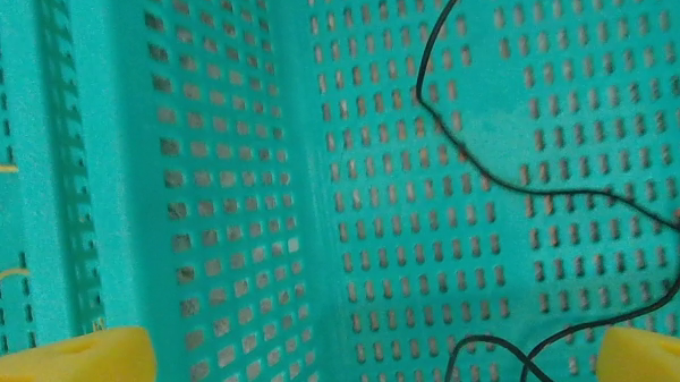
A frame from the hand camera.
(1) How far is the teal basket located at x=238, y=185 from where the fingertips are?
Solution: 10 centimeters.
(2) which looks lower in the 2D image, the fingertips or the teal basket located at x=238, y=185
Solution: The fingertips.
